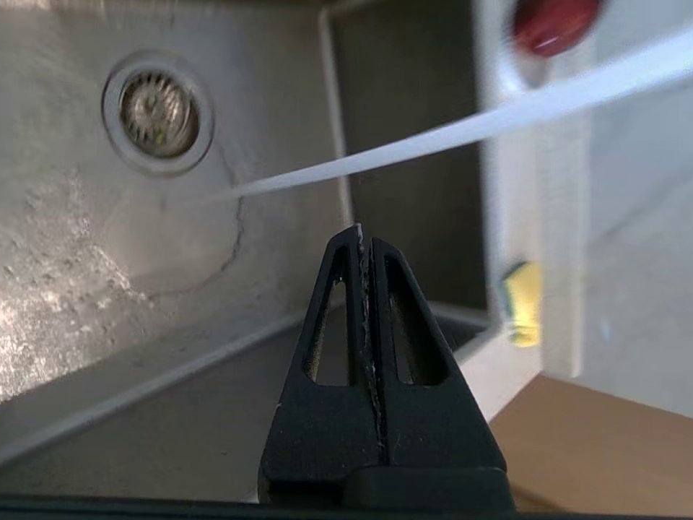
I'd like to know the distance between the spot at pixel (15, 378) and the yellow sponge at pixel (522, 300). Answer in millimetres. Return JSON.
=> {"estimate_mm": 521}
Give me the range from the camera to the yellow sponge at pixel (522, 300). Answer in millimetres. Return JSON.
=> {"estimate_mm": 549}
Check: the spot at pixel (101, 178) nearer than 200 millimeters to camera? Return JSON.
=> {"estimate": false}
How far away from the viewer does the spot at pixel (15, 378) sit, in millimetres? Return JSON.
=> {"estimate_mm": 402}
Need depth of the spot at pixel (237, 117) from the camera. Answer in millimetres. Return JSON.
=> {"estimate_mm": 538}
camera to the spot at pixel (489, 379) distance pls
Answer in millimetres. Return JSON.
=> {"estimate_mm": 529}
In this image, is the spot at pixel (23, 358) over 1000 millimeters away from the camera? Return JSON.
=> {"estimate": false}
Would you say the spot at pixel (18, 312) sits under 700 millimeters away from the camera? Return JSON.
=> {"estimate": true}
